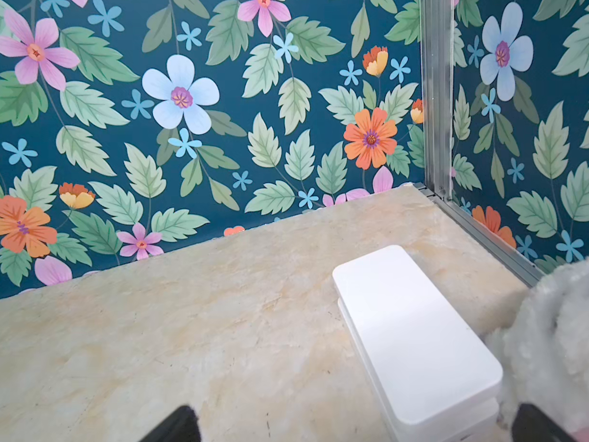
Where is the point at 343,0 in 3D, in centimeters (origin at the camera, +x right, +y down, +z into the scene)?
(6.5, -26.0, 41.8)

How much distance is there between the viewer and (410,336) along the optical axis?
0.661 feet

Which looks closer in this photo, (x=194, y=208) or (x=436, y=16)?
(x=436, y=16)

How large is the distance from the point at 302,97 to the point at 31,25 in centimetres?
30.1

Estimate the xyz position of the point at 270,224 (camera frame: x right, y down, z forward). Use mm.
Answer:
(-32, 6, 505)

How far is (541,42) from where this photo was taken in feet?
0.941

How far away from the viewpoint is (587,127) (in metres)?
0.256

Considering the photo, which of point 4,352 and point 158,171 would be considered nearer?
point 4,352

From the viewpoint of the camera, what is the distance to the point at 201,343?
323 mm

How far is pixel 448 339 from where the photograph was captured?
0.191 m

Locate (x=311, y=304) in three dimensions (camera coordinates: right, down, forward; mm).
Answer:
(19, 80, 327)

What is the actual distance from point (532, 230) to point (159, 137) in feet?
1.589

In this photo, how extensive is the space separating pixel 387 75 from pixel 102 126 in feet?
1.257

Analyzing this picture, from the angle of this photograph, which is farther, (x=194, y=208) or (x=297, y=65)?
(x=194, y=208)

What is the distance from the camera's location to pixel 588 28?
23.9cm

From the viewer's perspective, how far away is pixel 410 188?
496 mm

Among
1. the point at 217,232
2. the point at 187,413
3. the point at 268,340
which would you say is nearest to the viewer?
the point at 187,413

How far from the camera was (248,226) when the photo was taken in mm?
532

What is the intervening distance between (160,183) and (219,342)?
0.854 feet

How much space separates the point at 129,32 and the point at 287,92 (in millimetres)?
188

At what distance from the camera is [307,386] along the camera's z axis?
0.821ft

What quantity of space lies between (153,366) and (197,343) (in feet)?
0.130

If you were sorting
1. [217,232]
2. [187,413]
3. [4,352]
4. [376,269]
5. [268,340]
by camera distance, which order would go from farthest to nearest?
[217,232] → [4,352] → [268,340] → [376,269] → [187,413]
